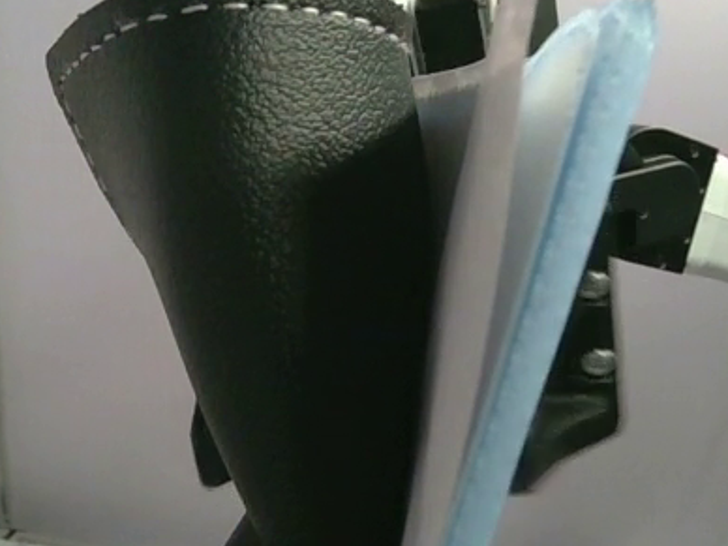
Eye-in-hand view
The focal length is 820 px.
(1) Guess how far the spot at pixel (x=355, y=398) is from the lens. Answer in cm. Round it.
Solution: 7 cm
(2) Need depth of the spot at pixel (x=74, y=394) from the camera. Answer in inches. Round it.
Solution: 37 in
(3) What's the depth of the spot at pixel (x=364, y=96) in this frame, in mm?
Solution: 66 mm
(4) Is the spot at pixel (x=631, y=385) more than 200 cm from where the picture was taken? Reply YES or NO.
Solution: NO
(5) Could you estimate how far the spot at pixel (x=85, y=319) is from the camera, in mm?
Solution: 918 mm
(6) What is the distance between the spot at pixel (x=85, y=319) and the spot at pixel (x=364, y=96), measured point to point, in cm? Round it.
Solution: 91 cm
